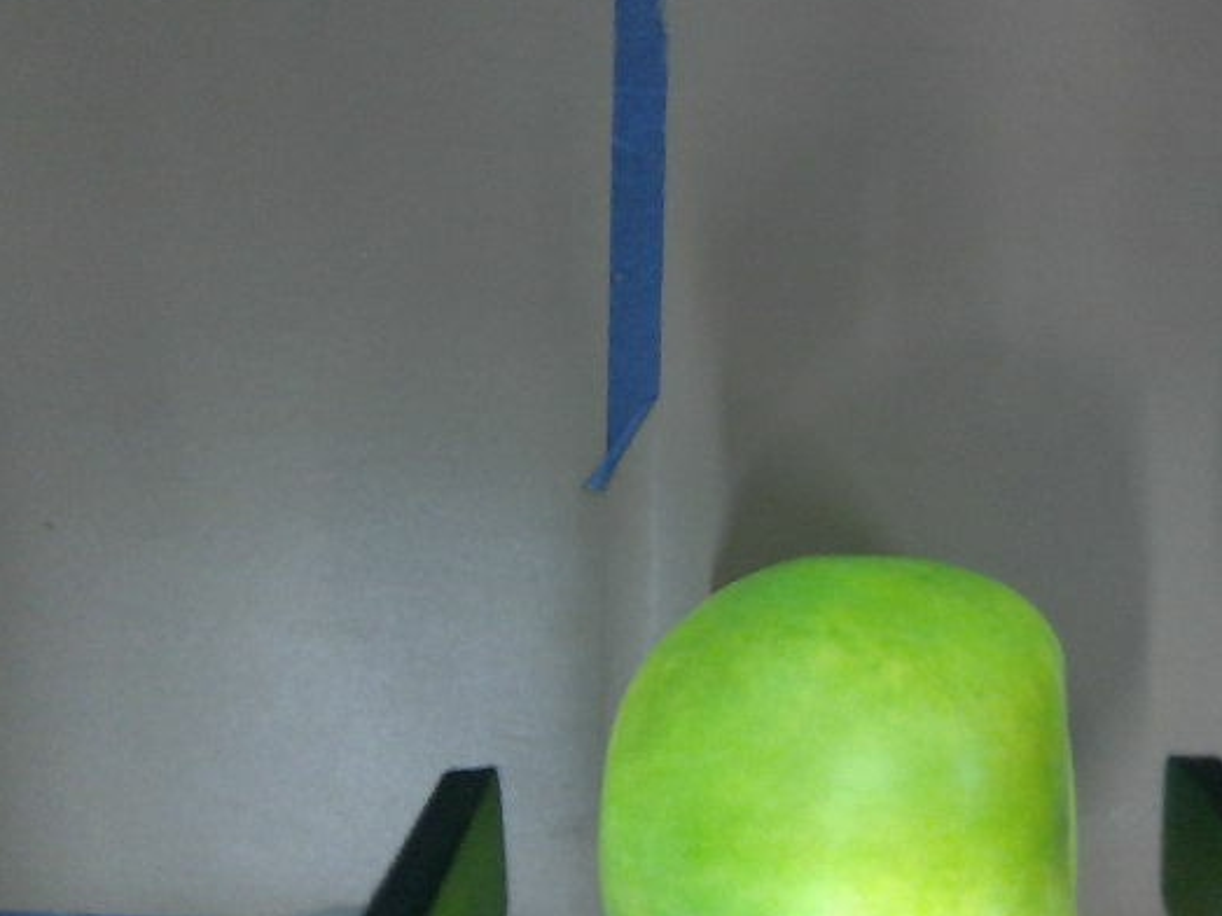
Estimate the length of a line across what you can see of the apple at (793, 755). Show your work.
Real span ≈ 7.2 cm
Endpoints: (608, 755), (1068, 755)
Span in pixels = 1068 − 608 = 460 px
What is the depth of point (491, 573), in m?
0.21
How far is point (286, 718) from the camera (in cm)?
21.8
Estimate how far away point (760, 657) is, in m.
0.16
